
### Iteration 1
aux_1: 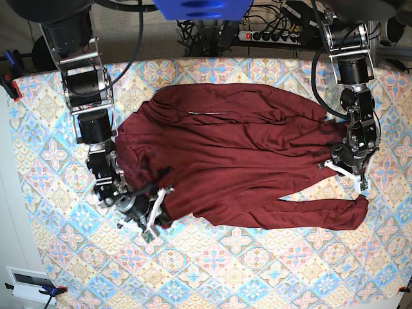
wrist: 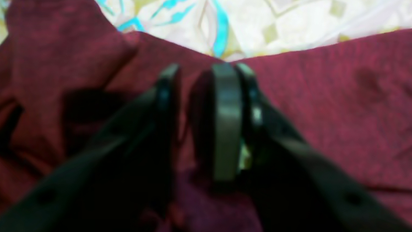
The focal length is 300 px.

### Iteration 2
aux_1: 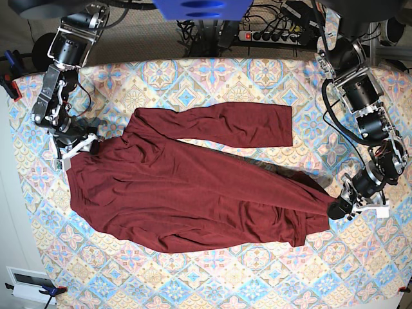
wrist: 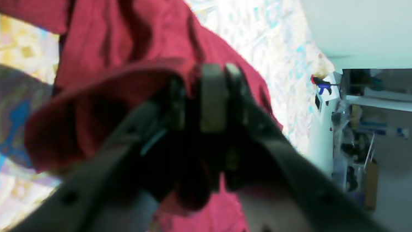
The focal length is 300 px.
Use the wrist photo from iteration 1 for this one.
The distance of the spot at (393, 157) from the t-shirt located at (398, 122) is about 1.7 cm.
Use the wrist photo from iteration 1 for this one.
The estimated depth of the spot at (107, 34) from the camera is 12.2 cm.
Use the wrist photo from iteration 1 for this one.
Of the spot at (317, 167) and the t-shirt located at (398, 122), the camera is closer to the spot at (317, 167).
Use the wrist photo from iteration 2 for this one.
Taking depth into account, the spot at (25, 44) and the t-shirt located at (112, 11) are 7.8 cm apart.
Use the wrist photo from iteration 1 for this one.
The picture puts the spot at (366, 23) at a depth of 13.9 cm.
